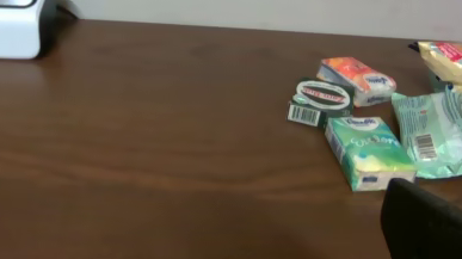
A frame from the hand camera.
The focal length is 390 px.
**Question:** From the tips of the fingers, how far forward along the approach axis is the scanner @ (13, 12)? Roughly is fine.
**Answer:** 39 cm.

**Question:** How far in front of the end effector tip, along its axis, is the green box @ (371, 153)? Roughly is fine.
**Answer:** 21 cm.

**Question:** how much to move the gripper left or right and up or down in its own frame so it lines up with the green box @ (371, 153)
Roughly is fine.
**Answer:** 17 cm right, 12 cm down.

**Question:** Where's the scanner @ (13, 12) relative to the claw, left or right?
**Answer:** Left.

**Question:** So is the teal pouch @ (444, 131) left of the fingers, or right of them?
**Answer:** Right.

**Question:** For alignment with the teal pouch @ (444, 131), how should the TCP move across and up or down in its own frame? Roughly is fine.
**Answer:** 24 cm right, 12 cm down.

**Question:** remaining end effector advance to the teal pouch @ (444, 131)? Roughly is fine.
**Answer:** 23 cm.

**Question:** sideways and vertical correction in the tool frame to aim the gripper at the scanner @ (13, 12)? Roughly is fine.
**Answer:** 20 cm left, 5 cm down.

